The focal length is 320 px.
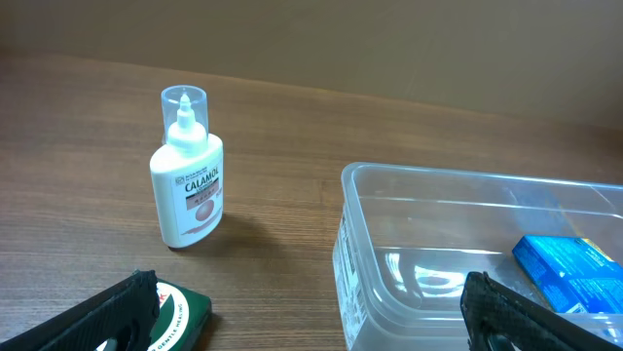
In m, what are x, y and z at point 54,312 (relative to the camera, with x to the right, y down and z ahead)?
(-0.183, 0.097, 0.222)

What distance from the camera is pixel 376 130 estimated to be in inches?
20.00

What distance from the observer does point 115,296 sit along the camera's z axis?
76 millimetres

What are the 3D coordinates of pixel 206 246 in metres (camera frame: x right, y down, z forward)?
(-0.095, 0.064, 0.287)

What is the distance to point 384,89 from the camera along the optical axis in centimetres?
60.3

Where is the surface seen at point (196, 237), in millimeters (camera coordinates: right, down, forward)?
(-103, 54, 280)

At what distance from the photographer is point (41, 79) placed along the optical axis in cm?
46.6

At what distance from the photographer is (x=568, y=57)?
0.579 meters

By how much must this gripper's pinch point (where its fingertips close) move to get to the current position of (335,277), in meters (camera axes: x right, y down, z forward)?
(0.022, 0.057, 0.188)

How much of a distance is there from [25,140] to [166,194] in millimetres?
257

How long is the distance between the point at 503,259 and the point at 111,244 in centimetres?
38.4

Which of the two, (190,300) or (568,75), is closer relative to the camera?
(190,300)

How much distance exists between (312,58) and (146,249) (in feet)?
1.387

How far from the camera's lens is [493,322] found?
0.079 metres

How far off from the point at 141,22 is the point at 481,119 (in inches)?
24.90

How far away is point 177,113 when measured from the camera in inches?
8.59

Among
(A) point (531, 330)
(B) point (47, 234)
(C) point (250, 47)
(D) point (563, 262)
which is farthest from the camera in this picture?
(C) point (250, 47)

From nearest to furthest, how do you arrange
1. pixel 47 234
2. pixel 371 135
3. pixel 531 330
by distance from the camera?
pixel 531 330
pixel 47 234
pixel 371 135

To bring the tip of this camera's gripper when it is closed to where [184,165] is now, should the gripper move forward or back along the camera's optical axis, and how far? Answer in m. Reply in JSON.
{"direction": "forward", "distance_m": 0.132}

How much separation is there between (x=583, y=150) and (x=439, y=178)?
1.659ft

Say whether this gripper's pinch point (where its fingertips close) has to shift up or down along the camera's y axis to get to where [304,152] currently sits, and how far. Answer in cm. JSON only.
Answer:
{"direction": "up", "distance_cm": 6.5}

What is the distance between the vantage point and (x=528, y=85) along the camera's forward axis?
610mm

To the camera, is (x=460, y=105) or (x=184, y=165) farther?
(x=460, y=105)

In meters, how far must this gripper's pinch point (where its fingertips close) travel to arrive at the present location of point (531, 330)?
0.056

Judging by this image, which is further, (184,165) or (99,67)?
(99,67)

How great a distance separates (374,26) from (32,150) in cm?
50.8

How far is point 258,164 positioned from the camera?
0.392 m
